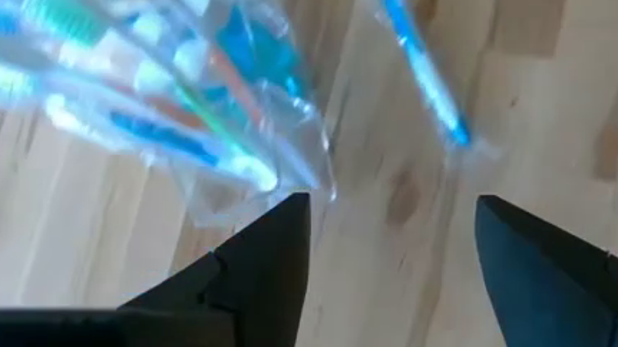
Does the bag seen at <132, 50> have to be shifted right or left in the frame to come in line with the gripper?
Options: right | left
right

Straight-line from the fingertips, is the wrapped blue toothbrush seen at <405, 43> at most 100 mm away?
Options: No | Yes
No

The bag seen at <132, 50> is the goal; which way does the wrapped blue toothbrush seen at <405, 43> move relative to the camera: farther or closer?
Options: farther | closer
closer

